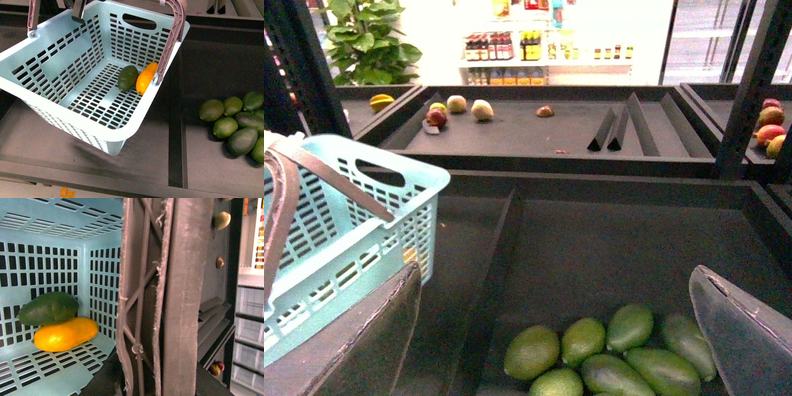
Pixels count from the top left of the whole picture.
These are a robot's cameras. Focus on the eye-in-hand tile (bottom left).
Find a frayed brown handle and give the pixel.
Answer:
(180, 297)

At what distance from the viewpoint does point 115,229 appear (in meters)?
0.250

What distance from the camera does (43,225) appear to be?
0.229 metres

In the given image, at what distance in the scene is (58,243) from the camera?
293 mm

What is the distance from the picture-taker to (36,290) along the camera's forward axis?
28.1 centimetres

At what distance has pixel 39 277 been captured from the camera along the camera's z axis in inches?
11.16

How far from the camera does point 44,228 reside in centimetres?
24.5

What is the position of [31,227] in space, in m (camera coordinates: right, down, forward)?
(-0.148, -0.105, 0.239)

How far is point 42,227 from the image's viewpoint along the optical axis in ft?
0.796

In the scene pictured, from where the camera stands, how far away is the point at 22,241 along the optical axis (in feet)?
0.842
